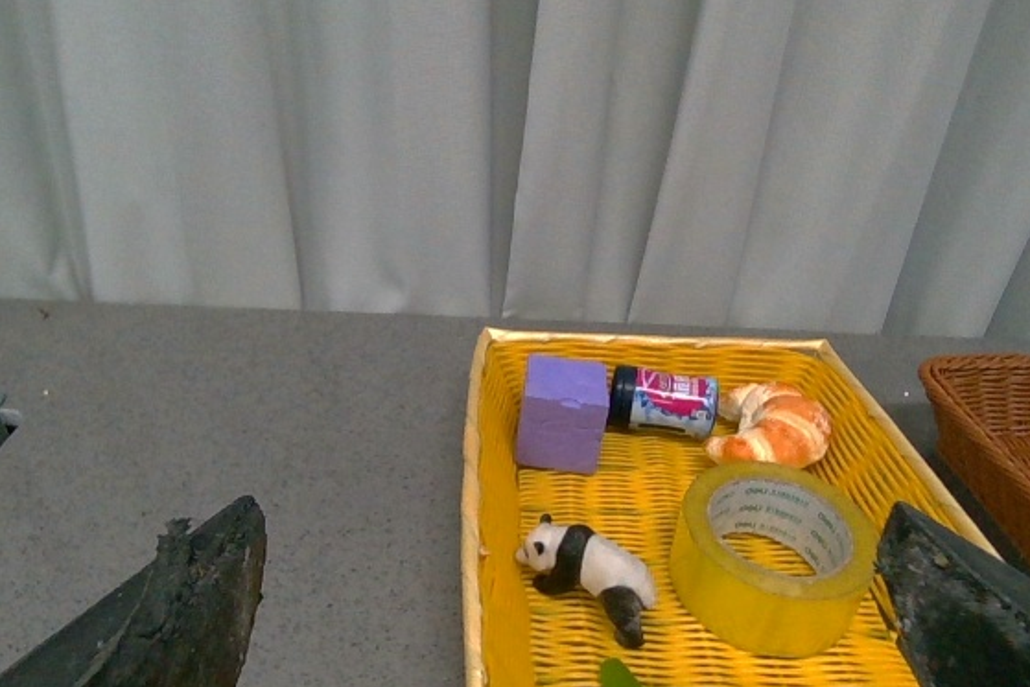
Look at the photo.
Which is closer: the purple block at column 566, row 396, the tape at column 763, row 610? The tape is closest.
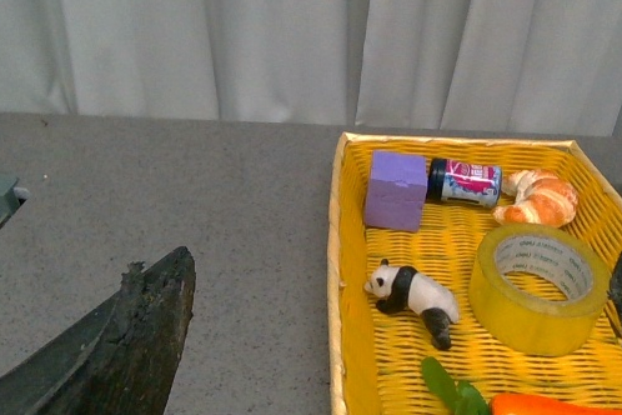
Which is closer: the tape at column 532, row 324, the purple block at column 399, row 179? The tape is closest.
